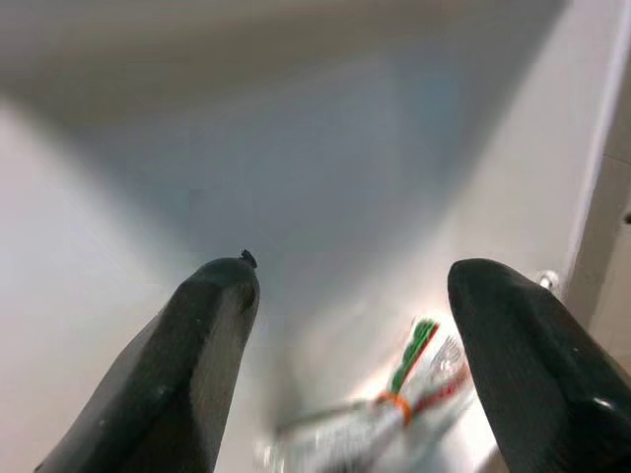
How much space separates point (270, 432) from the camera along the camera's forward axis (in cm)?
21.9

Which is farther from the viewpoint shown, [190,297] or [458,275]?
[458,275]

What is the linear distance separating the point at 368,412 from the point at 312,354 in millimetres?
47

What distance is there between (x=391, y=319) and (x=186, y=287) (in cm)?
20.1

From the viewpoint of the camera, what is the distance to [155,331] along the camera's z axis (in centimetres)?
6.5

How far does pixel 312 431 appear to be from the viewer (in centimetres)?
22.3

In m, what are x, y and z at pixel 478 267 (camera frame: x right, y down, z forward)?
(0.038, 0.007, 0.094)

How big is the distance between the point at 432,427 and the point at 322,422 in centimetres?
6.3

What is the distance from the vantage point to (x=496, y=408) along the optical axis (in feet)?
0.253

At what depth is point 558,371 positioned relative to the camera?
0.059 meters

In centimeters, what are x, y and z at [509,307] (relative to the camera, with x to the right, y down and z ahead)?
(3.5, 1.3, 7.3)

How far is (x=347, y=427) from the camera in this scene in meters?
0.225

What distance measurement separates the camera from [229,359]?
0.077 m

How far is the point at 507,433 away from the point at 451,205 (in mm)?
176

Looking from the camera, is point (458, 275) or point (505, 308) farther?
point (458, 275)

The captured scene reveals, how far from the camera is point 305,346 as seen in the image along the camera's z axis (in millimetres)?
223

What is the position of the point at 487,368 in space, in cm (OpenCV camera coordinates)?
(3.4, 2.6, 8.0)

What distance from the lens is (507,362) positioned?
2.79 inches

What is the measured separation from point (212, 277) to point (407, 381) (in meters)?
0.195
